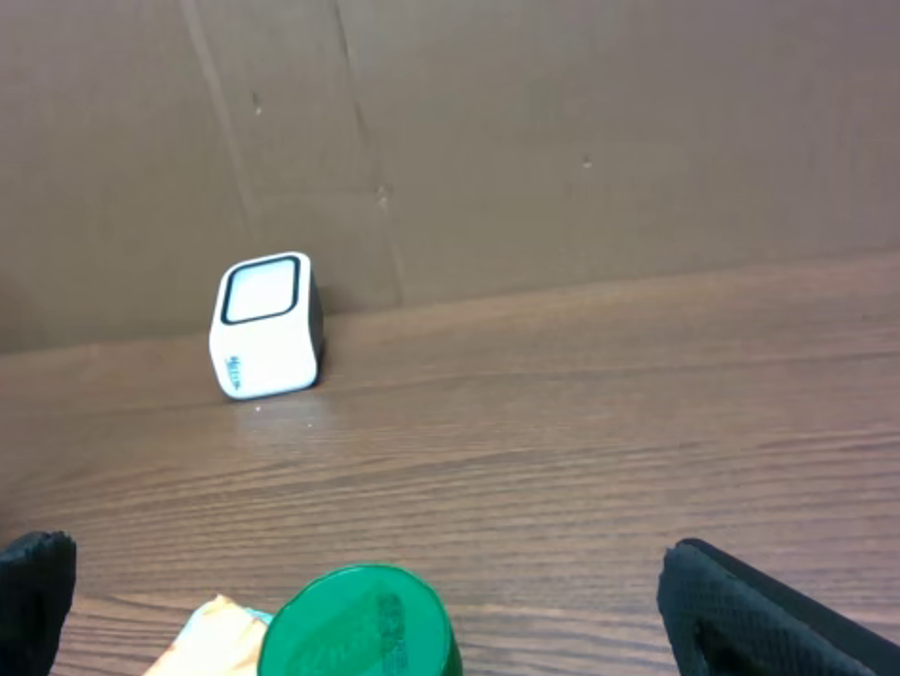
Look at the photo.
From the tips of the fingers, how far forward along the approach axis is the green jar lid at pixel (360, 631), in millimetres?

74 mm.

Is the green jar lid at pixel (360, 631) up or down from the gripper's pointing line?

Down.

